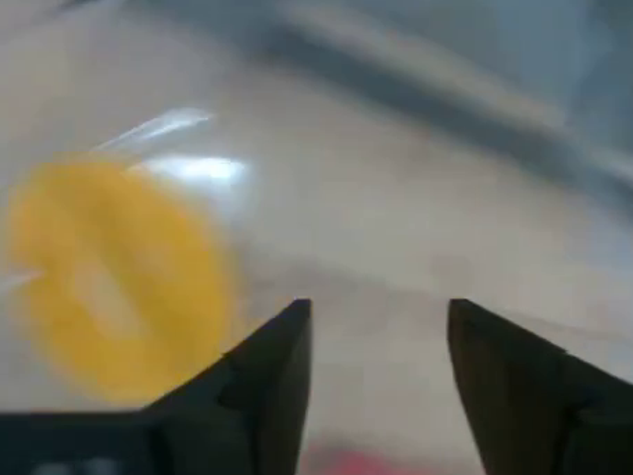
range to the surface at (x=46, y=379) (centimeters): 20.7
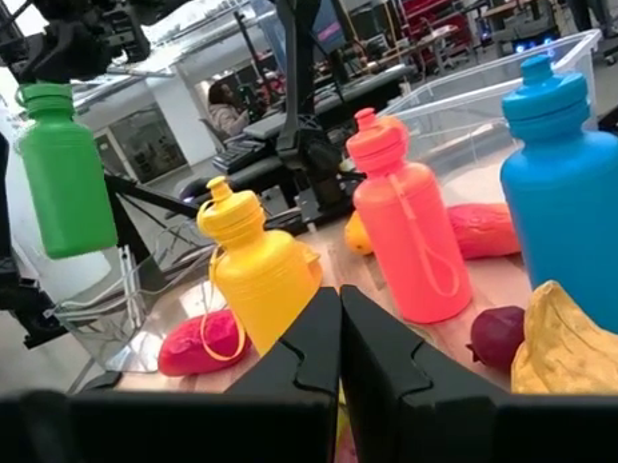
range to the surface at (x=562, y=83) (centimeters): 25.8
